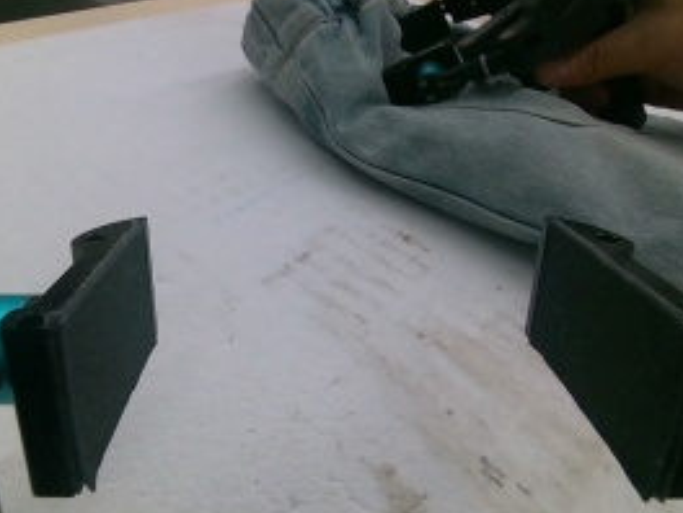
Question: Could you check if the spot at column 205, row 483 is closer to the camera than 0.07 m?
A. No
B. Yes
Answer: A. No

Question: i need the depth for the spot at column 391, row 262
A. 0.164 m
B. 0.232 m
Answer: B. 0.232 m

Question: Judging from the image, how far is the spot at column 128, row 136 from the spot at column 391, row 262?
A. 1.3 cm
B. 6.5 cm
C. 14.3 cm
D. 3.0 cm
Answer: C. 14.3 cm

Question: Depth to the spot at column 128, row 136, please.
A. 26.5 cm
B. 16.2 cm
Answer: A. 26.5 cm

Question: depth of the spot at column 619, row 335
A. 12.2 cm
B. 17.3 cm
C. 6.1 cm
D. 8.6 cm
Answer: D. 8.6 cm

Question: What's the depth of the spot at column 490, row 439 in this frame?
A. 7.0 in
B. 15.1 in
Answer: A. 7.0 in

